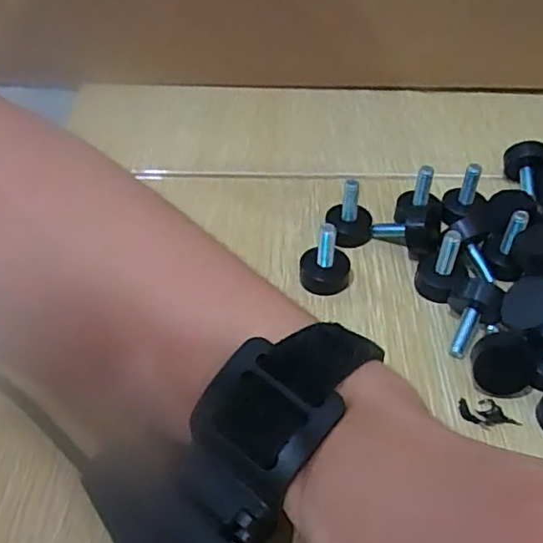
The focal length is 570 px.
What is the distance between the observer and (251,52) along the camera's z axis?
40.1 cm

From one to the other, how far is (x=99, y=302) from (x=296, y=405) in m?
0.085

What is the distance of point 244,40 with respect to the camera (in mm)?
398

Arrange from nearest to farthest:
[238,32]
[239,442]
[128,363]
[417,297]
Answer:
[239,442] < [128,363] < [417,297] < [238,32]

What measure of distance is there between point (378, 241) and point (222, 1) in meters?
0.199

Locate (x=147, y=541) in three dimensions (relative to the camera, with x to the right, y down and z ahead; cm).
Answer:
(-3.7, 8.1, 16.7)

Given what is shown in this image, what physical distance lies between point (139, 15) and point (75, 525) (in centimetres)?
34.1

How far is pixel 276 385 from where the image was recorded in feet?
0.519

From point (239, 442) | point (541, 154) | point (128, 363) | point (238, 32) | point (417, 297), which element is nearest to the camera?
point (239, 442)

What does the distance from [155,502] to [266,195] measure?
0.200 metres

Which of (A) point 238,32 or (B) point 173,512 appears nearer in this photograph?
(B) point 173,512

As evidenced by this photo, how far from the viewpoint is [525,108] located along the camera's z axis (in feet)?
1.335

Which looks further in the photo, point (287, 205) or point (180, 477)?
point (287, 205)

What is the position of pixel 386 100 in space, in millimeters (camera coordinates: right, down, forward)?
(83, -121, 415)

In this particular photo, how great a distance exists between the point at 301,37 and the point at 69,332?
0.861 ft

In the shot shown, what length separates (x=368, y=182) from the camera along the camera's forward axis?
342mm

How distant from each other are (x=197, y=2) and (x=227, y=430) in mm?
327

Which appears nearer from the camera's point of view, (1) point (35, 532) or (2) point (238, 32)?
(1) point (35, 532)

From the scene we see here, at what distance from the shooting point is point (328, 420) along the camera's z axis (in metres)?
0.153

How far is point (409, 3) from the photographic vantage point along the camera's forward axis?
1.300 feet

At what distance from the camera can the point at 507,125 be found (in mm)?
389

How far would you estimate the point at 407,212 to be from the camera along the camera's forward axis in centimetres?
29.4

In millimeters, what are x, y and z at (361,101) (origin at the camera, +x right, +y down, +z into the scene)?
(64, -119, 411)
